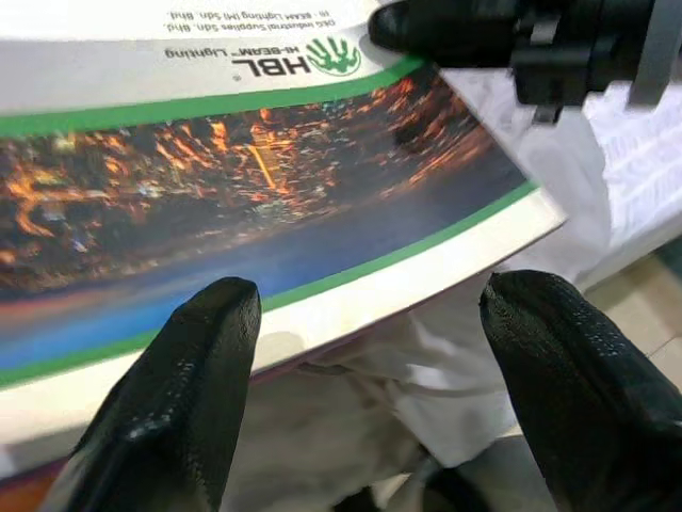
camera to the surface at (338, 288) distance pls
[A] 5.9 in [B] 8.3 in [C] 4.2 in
[A] 5.9 in
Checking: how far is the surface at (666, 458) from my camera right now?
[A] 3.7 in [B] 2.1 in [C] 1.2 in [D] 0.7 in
[B] 2.1 in
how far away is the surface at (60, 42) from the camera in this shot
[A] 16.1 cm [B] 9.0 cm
[A] 16.1 cm
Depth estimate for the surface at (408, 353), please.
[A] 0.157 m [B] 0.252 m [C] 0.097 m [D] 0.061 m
[B] 0.252 m
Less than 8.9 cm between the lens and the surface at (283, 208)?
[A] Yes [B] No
[B] No
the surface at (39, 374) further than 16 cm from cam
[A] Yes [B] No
[B] No
